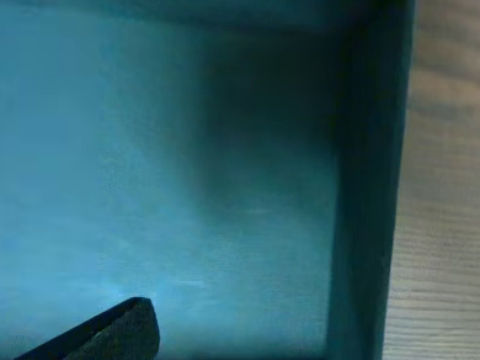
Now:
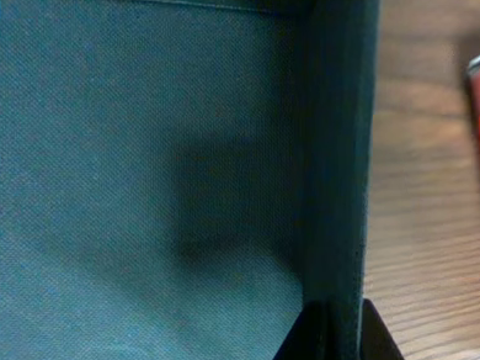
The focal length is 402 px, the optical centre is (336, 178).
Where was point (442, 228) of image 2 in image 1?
out of view
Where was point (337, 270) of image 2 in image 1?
on the gripper
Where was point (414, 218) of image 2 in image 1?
out of view
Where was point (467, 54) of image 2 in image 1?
out of view
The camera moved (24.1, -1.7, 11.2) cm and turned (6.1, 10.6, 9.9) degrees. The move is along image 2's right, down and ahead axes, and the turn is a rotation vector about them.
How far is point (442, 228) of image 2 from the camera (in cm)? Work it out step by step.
In image 1: out of view, so can't triangulate
Depth ≈ 18.6 cm
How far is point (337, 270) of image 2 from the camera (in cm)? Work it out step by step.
In image 1: it moves with the camera, so can't triangulate
Depth ≈ 8.9 cm
